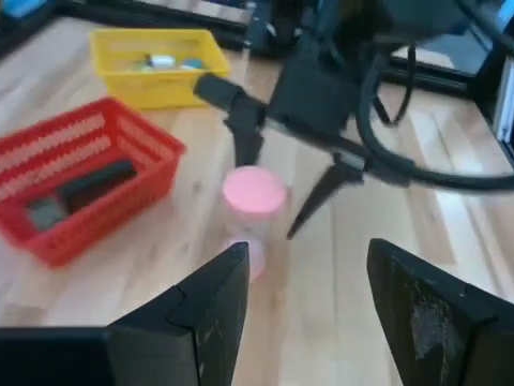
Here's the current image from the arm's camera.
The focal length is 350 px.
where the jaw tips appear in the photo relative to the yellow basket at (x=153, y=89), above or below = below
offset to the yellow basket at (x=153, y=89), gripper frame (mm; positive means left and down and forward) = (+163, -34, +335)
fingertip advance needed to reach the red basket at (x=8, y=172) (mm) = 188
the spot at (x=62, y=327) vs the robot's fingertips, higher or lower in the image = lower
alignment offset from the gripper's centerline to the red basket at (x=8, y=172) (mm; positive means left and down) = (+246, +26)
